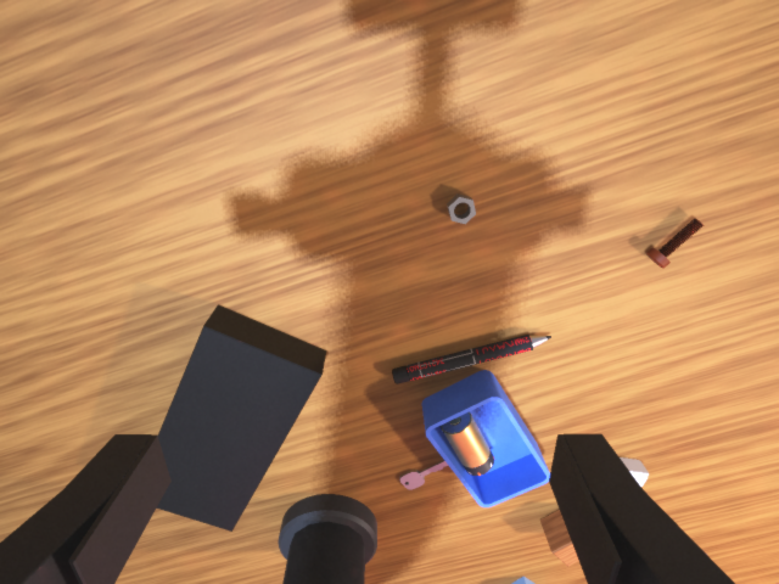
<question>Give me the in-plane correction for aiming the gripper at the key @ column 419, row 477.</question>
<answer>That's 32 millimeters to the right and 232 millimeters down.</answer>
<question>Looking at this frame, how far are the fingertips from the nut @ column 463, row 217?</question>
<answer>Around 209 millimeters to the nut @ column 463, row 217.</answer>
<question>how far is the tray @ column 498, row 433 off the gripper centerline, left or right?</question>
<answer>96 millimeters to the right, approximately.</answer>
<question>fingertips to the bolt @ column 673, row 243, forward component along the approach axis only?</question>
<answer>The bolt @ column 673, row 243 is 203 millimeters ahead.</answer>
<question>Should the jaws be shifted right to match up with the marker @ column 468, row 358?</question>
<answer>yes</answer>
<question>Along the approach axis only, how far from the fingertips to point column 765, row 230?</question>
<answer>About 215 millimeters along the axis.</answer>
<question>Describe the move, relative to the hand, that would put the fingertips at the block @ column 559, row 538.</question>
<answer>157 millimeters to the right, 286 millimeters down and 188 millimeters forward to reach the block @ column 559, row 538.</answer>
